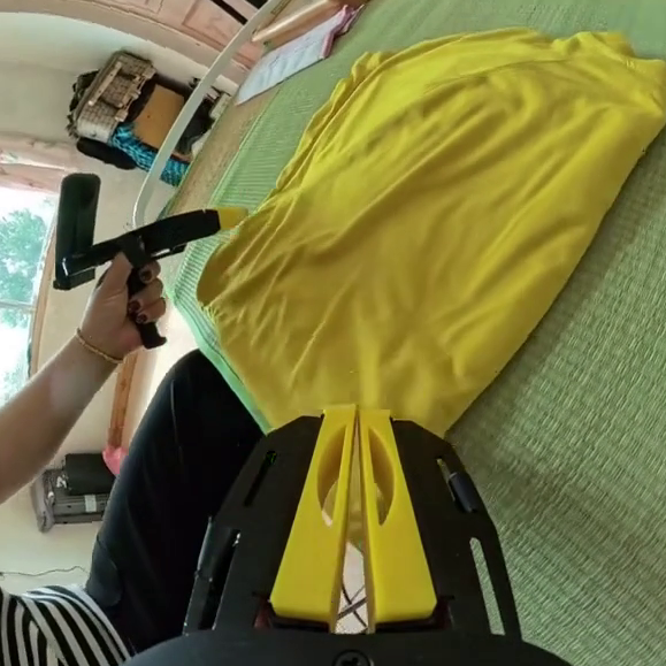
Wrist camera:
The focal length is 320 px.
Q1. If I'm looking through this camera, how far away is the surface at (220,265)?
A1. 38.2 cm.

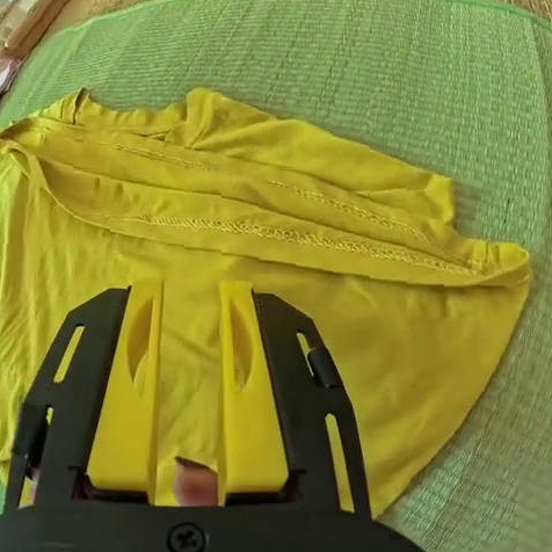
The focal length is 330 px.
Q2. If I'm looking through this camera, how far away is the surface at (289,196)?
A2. 22.3 cm.

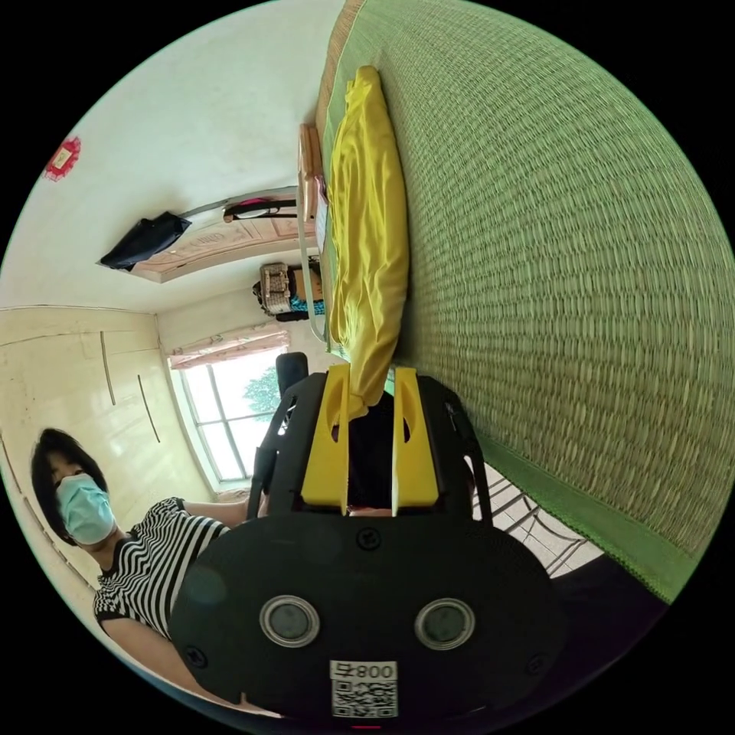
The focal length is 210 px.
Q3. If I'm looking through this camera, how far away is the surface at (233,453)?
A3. 330.1 cm.

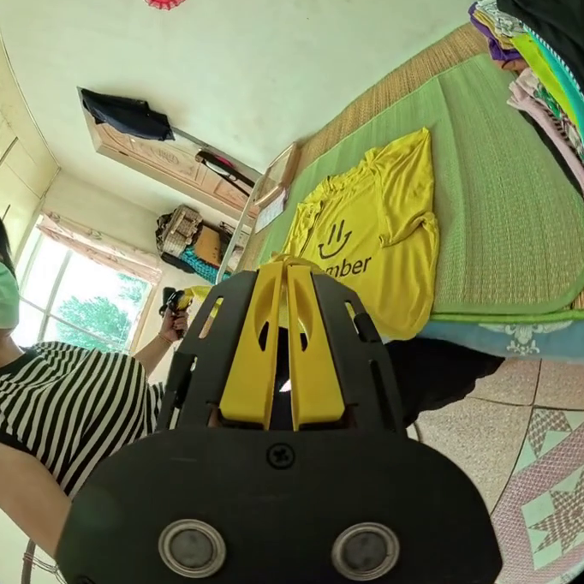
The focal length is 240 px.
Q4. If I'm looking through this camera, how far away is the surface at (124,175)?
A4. 210.7 cm.

